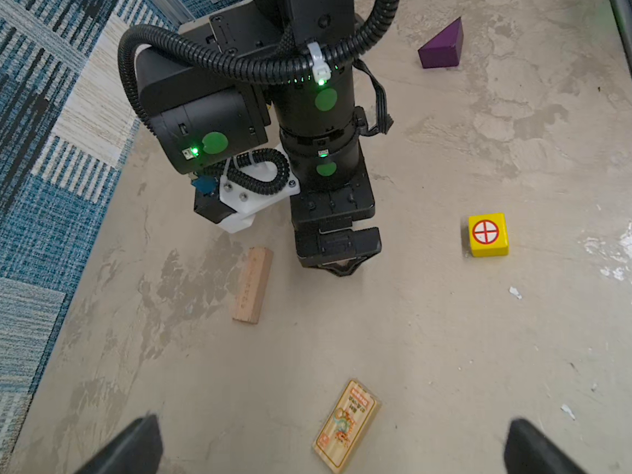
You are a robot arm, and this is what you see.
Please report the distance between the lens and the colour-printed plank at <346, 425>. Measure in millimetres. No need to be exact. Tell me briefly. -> About 317 mm from the camera.
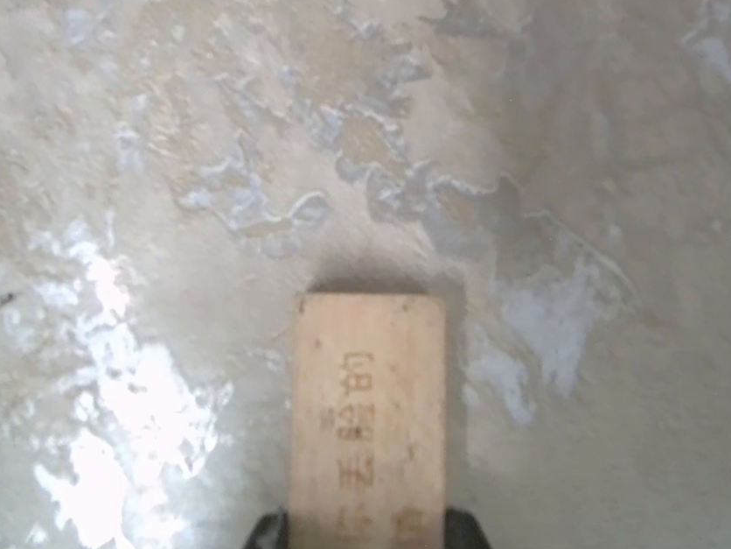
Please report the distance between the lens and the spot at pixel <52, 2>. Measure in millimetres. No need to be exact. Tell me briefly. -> About 112 mm from the camera.
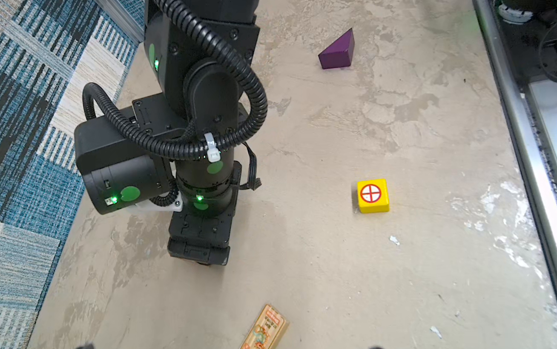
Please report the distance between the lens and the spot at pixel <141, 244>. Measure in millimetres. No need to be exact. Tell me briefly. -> About 450 mm from the camera.
